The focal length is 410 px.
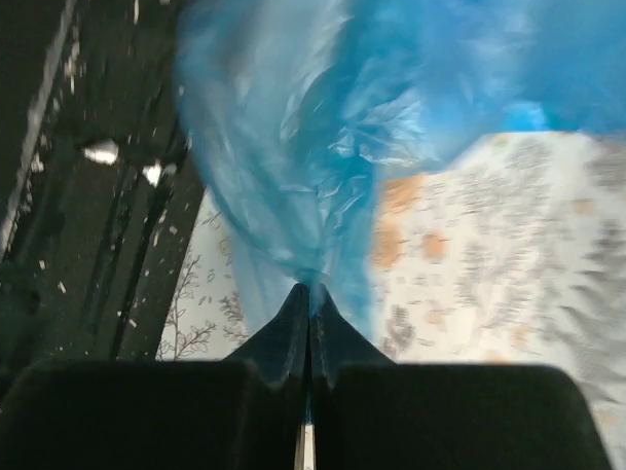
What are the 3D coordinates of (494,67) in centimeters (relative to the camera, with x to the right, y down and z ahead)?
(12.2, -11.2, 26.8)

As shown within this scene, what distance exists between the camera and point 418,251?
269 mm

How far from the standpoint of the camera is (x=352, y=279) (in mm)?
255

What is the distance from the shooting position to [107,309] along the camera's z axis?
0.218 m

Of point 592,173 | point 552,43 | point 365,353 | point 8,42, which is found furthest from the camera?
point 592,173

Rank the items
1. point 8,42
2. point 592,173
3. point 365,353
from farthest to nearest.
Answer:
1. point 592,173
2. point 8,42
3. point 365,353

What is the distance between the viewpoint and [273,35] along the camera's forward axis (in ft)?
0.741

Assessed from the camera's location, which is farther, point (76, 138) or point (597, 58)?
point (597, 58)

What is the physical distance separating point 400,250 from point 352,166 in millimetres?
65

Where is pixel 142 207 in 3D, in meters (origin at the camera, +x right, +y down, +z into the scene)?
(-0.093, -0.015, 0.220)

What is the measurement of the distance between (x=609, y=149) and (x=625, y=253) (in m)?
0.086

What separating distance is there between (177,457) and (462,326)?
0.282 metres

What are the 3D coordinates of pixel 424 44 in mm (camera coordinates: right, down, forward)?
(68, -117, 249)

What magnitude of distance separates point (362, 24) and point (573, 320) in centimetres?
27.0

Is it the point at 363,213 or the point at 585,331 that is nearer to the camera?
the point at 363,213

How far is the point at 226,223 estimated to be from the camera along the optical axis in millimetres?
231

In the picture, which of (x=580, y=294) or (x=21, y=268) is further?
(x=580, y=294)

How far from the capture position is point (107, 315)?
8.60 inches

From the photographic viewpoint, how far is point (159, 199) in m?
0.223

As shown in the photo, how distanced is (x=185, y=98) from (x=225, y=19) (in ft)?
0.159

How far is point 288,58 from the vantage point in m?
0.227

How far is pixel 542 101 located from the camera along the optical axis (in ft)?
0.937

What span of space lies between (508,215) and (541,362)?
11.8cm
